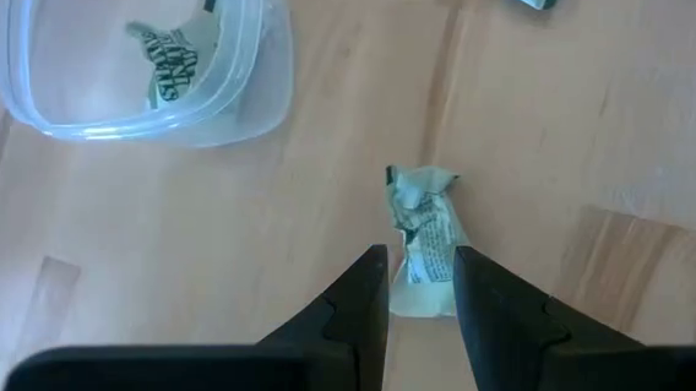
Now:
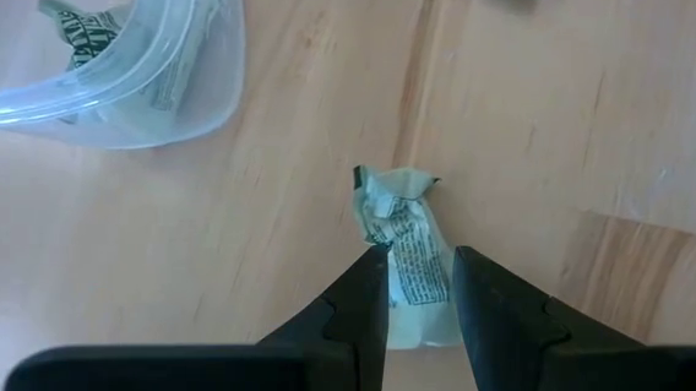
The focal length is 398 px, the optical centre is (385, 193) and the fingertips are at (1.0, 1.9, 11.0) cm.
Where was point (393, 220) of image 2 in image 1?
[419, 210]
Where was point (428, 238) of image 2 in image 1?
[448, 227]
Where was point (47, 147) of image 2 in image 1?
[131, 148]
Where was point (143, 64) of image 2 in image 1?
[224, 89]
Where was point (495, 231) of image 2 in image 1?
[506, 222]
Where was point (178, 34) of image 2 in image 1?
[249, 59]
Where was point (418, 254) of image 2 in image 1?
[439, 240]
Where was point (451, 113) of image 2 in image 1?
[471, 117]
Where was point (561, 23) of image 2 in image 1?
[573, 34]
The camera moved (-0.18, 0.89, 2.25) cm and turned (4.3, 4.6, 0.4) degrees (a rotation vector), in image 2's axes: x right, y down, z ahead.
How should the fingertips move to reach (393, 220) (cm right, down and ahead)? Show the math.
In image 1: (419, 210)
Lens distortion: small
Without the rotation = (419, 210) rotated by (-4.3, -4.6, -0.4) degrees = (387, 240)
Shift in y = 240 - 220 = 20 px
Pixels from centre = 240 - 193 = 47 px
Depth = (focal length × move down - pixels from centre × move ahead) / shift = (398 × 0.89 - 47 × 2.25) / 20 = (354.22 - 105.75) / 20 = 248.47 / 20 = 12.4 cm
Right of the camera = (x - centre x) × depth / focal length = (393 - 385) × 12.4 / 398 = 0.2 cm
Down from the camera = (y - centre y) × depth / focal length = (220 - 193) × 12.4 / 398 = 0.8 cm
From the fingertips = (right, down, depth) - fingertips = (0.2, 0.8, 12.4) - (1.0, 1.9, 11.0) = (-0.8, -1.1, 1.4) cm
Is that point where the fingertips would close? no
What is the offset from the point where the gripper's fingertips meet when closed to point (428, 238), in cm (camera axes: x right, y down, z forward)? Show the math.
In image 1: (448, 227)
Lens distortion: small
Without the rotation = (448, 227) rotated by (-4.3, -4.6, -0.4) degrees = (416, 257)
Shift in y = 257 - 238 = 19 px
Pixels from centre = 257 - 193 = 64 px
Depth = (focal length × move down - pixels from centre × move ahead) / shift = (398 × 0.89 - 64 × 2.25) / 19 = (354.22 - 144) / 19 = 210.22 / 19 = 11.1 cm
Right of the camera = (x - centre x) × depth / focal length = (428 - 385) × 11.1 / 398 = 1.2 cm
Down from the camera = (y - centre y) × depth / focal length = (238 - 193) × 11.1 / 398 = 1.3 cm
From the fingertips = (right, down, depth) - fingertips = (1.2, 1.3, 11.1) - (1.0, 1.9, 11.0) = (0.2, -0.6, 0.1) cm
Is that point where the fingertips would close? yes
